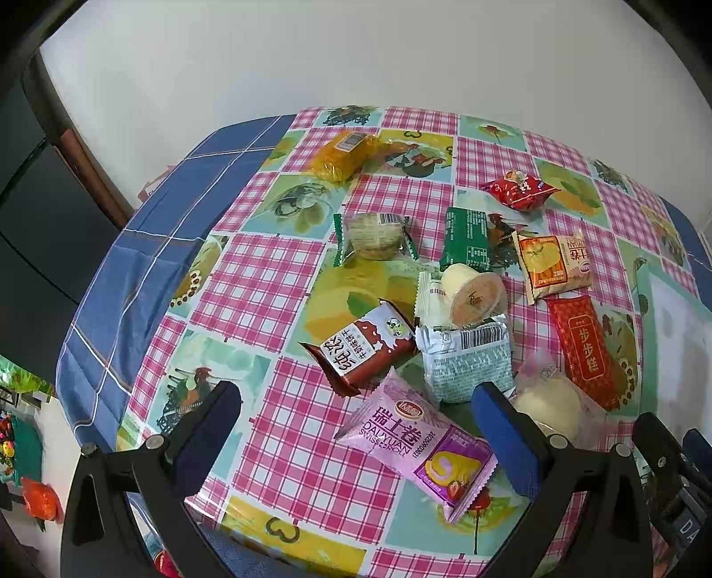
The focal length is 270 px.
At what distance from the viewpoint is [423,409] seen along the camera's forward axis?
157 millimetres

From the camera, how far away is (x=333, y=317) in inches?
9.28

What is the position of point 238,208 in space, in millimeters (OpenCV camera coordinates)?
(-159, -133, 332)

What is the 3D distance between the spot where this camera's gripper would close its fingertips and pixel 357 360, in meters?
0.060

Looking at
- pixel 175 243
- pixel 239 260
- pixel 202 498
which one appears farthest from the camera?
pixel 175 243

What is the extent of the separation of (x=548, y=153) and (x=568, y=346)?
333 millimetres

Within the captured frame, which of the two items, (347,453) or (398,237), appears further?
(398,237)

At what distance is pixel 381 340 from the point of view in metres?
0.194

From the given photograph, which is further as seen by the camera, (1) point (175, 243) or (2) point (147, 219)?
(2) point (147, 219)

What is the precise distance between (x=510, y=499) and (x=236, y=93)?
2.547ft

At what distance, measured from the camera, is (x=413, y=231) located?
0.271 meters

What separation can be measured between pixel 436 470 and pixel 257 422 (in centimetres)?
14.0

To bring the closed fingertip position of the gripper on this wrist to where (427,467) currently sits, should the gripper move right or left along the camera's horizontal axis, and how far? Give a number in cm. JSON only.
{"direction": "right", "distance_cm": 4.3}

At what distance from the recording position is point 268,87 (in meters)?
0.411

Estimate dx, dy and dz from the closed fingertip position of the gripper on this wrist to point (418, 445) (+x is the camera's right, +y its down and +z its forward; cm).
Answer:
(3.7, 4.7, 1.2)

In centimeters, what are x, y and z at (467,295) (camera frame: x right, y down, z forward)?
(7.7, -0.7, 17.5)

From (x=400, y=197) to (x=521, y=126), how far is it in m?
0.310

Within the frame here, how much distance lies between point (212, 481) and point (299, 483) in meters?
0.080

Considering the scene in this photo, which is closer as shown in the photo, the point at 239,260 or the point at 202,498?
the point at 202,498

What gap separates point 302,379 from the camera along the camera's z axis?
212 mm

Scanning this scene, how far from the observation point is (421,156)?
1.068ft

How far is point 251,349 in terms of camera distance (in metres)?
0.230

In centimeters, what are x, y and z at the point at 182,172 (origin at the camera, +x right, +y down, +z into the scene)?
(-35.9, -27.7, 43.7)

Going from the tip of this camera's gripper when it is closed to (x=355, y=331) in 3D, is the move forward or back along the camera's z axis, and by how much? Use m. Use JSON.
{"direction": "forward", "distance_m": 0.070}

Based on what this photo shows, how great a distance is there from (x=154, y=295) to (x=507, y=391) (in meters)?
0.388

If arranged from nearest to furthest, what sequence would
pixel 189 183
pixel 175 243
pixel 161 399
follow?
pixel 161 399 → pixel 175 243 → pixel 189 183

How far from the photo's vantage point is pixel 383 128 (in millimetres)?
364
